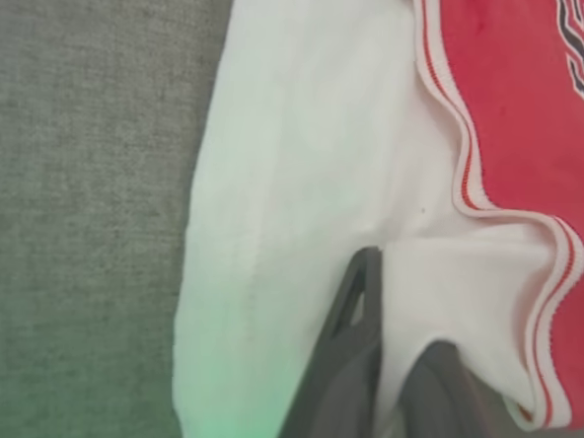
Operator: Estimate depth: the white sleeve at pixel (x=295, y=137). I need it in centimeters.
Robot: 12.6
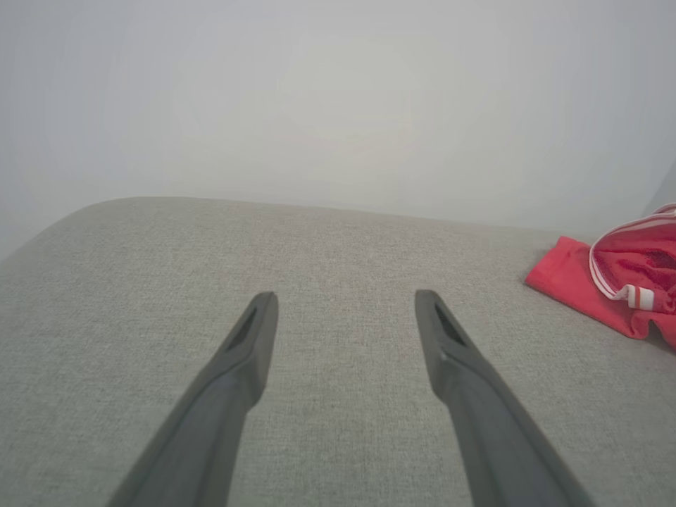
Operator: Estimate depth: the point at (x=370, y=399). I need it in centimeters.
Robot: 21.4
